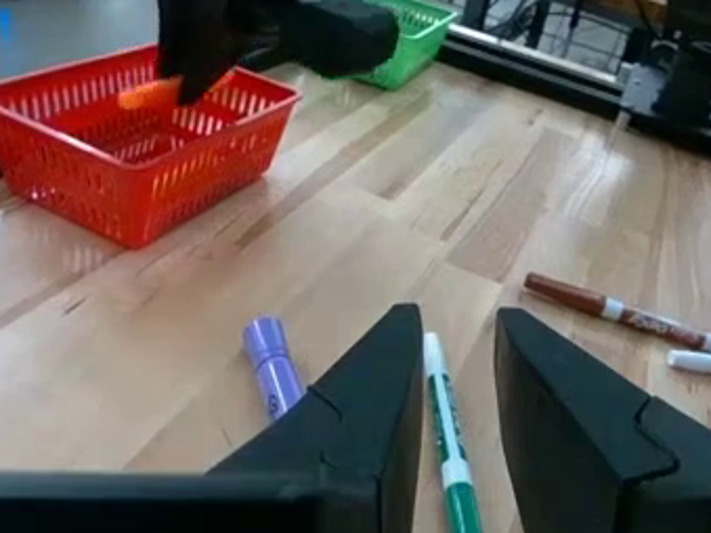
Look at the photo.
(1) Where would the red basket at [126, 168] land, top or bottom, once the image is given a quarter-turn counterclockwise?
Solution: Bottom.
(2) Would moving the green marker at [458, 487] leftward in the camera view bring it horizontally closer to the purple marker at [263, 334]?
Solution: Yes.
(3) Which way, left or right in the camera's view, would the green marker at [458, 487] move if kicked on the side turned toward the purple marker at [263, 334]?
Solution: Right.
